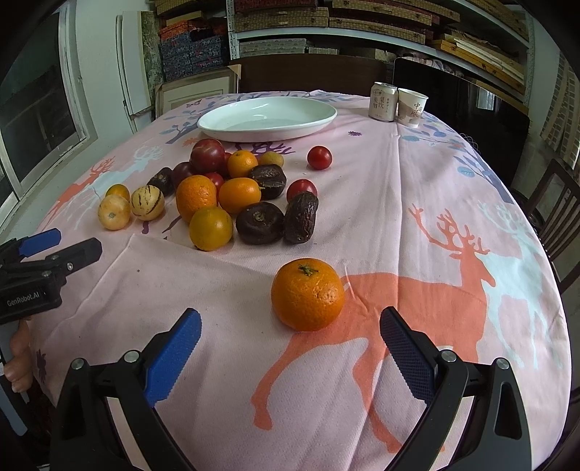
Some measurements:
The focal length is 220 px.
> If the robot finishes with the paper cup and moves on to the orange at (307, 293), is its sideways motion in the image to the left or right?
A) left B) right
A
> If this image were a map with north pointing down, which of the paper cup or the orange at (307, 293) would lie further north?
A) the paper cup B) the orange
B
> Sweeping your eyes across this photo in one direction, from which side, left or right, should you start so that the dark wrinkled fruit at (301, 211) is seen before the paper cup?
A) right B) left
B
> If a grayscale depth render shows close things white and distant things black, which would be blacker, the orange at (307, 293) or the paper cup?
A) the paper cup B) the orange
A
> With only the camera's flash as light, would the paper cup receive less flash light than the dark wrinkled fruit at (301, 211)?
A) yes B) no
A
